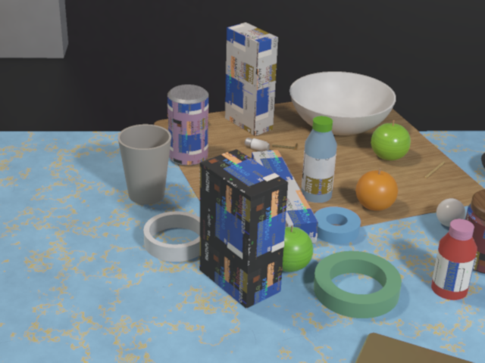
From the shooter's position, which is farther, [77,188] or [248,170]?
[77,188]

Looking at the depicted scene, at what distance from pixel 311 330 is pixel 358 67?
2.612 meters

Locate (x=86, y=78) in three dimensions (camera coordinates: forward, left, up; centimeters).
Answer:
(337.4, 62.9, 41.8)

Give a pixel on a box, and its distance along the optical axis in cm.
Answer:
(250, 78), 144.7 cm

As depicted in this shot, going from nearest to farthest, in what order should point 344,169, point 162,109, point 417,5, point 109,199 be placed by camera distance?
1. point 109,199
2. point 344,169
3. point 162,109
4. point 417,5

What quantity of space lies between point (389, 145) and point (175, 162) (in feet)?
1.174

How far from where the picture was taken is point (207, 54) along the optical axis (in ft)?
11.865

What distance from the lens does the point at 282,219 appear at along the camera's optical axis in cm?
105.4

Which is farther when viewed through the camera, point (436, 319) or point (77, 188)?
point (77, 188)

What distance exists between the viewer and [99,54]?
11.751 ft

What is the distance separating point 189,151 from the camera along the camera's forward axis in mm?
1376

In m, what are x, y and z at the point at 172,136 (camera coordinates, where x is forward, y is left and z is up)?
(1.373, 0.115, 0.074)

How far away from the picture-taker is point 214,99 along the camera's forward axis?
3242 millimetres

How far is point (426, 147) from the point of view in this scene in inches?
58.09

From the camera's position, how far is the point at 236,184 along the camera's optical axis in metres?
1.020

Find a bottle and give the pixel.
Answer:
(455, 262)

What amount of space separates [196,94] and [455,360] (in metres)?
0.598

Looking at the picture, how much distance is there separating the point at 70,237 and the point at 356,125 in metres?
0.532

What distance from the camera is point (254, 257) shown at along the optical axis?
1.051 m
